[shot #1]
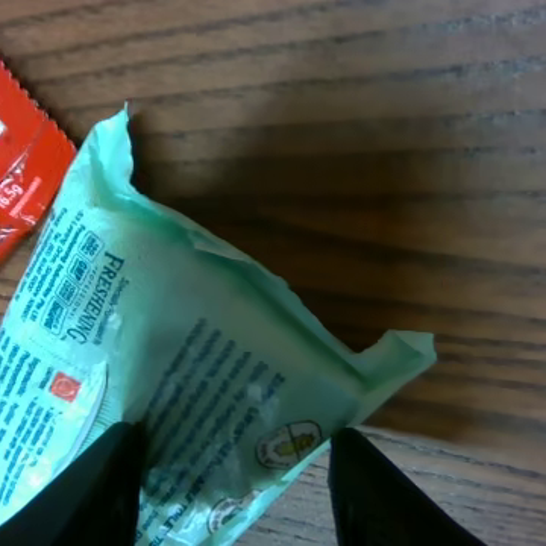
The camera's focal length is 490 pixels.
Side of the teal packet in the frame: left.
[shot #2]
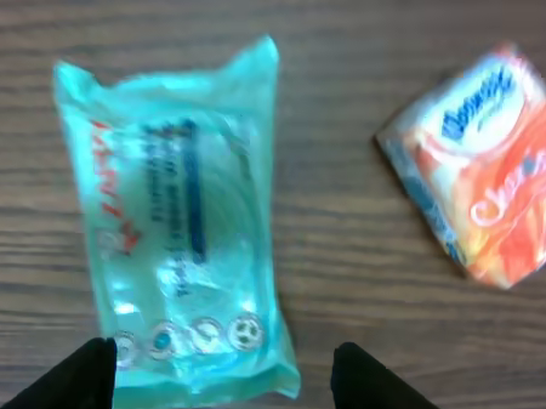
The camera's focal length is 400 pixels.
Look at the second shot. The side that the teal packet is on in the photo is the left.
